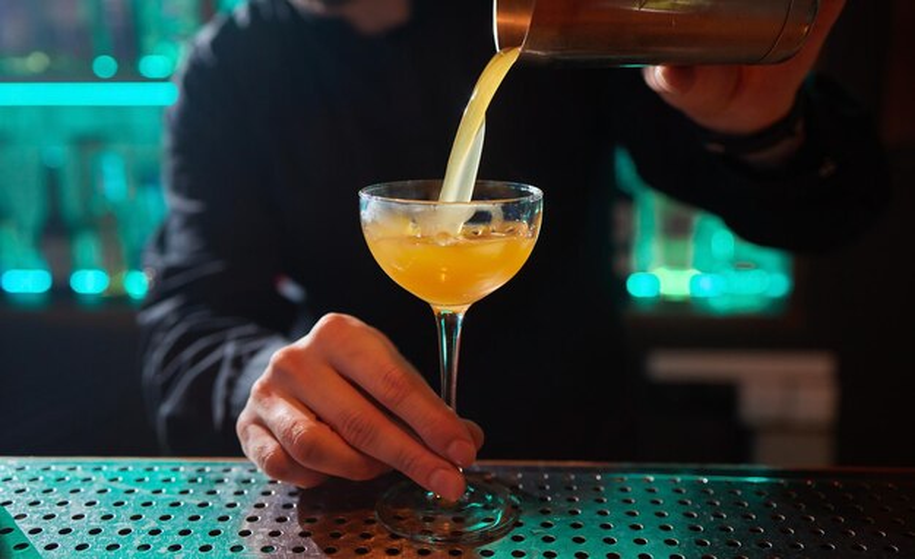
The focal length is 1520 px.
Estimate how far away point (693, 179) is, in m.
0.943
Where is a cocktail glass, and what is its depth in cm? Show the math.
Pixel: (450, 286)
Opposite edges: (439, 183), (447, 540)
Size in the image = √((447 - 439)² + (540 - 183)²) = 357 px
Actual size ≈ 16.3 cm
Depth = focal length · actual size / size in the image = 1520 · 16.3 / 357 = 69.4 cm
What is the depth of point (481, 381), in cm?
99.5
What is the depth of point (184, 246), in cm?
97.0
